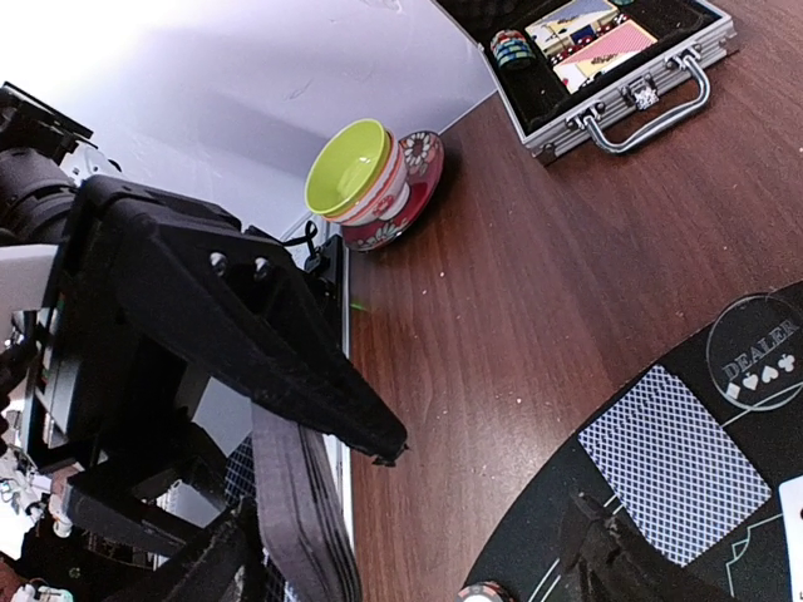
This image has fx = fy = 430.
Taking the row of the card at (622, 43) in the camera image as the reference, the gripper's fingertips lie below it.
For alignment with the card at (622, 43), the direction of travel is right.
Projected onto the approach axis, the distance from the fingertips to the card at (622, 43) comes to 0.283 m.
